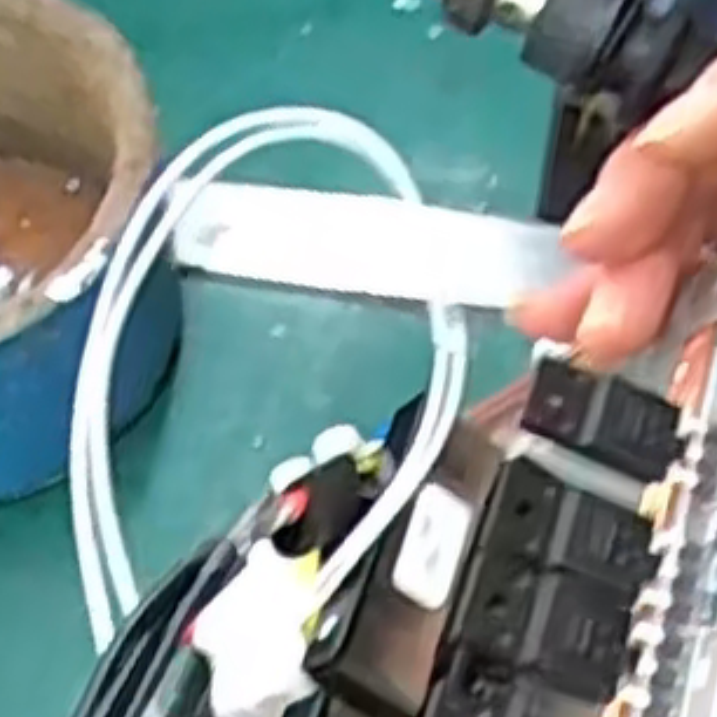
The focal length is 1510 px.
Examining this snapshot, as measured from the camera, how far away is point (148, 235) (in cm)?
20.6

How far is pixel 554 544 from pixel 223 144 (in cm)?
7.6

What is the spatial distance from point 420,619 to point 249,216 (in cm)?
19.6

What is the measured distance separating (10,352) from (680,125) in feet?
0.502

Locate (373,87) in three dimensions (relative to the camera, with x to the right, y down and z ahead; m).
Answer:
(0.004, -0.082, 0.464)

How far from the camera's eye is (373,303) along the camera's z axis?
39.8cm

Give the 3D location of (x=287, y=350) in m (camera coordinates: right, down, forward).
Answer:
(-0.019, -0.002, 0.391)

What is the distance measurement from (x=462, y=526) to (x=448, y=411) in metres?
0.033

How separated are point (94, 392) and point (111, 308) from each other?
0.012m

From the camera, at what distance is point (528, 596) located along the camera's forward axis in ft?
0.709

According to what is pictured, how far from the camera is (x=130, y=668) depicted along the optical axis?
19.3 centimetres

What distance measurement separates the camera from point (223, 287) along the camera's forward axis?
0.400 meters

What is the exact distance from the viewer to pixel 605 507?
0.745 ft

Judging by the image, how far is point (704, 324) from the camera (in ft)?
0.887

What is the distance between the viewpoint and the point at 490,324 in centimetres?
39.4

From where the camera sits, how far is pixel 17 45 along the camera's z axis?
15.03 inches

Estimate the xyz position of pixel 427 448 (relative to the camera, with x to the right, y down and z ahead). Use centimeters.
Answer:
(1.0, 1.4, 22.7)

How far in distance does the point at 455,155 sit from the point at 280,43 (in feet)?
0.213
